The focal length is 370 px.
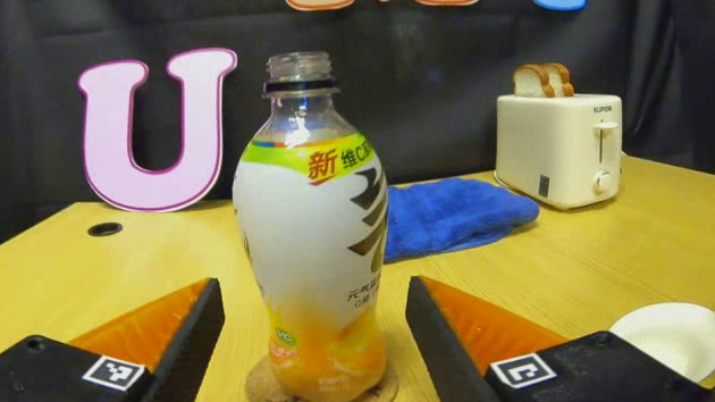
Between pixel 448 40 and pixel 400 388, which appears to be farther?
pixel 448 40

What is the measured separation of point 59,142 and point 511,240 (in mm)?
713

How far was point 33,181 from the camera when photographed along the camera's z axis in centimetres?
47.3

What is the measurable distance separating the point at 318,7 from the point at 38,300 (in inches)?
23.27

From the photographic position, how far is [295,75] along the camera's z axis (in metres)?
0.11

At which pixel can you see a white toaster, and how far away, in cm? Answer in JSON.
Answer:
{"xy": [557, 149], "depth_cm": 41.6}

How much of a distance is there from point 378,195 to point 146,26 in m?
0.56

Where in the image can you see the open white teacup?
[672,338]

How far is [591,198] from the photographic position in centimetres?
42.2

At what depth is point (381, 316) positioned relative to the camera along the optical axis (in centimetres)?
28.0

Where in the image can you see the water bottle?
(313, 245)

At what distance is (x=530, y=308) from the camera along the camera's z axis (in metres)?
0.26

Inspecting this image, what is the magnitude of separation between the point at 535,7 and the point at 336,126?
0.69 metres

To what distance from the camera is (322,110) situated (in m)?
0.12

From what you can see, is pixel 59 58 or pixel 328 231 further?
pixel 59 58

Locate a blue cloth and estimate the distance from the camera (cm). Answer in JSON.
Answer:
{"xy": [453, 217], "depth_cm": 39.5}

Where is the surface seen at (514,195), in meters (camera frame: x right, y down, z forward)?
(0.189, 0.001, 0.410)

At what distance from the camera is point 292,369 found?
15.9 cm

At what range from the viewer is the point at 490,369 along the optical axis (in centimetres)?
8.6

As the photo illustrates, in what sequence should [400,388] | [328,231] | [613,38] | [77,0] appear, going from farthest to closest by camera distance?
[613,38] → [77,0] → [400,388] → [328,231]

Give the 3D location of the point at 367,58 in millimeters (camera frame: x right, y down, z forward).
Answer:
(20, -258, 542)
